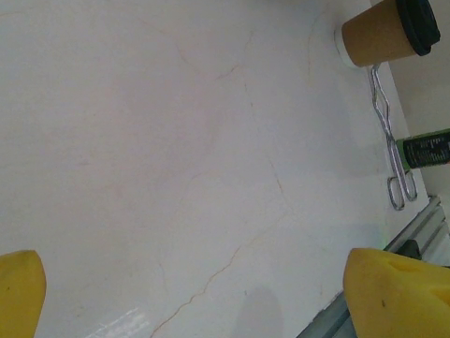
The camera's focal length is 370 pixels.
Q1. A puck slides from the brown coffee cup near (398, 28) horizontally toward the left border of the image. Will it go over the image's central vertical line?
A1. Yes.

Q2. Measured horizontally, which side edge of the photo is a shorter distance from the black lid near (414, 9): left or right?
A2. Right.

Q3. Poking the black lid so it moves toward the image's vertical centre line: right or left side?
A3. Right.

